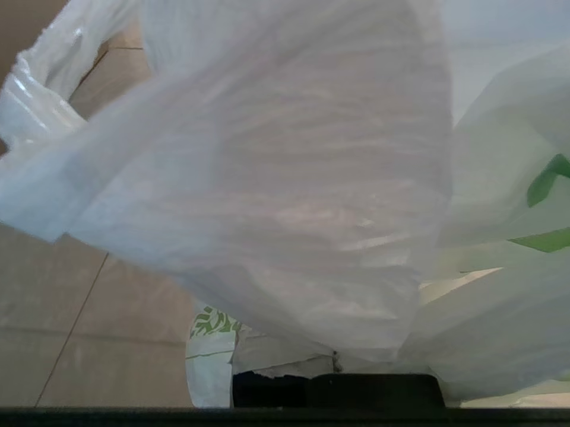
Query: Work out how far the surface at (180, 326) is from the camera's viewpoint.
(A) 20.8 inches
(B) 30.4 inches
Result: B
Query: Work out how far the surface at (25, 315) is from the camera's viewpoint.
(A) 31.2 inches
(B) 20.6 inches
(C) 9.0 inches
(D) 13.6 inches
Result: A
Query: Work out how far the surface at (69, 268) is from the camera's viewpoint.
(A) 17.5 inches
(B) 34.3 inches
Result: B
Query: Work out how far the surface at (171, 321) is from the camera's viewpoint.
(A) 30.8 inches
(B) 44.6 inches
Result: A
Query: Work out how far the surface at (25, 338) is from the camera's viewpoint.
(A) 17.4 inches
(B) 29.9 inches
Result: B
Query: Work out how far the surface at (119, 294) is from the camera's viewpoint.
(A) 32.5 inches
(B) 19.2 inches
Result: A
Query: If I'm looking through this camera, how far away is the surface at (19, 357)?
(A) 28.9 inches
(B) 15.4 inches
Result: A
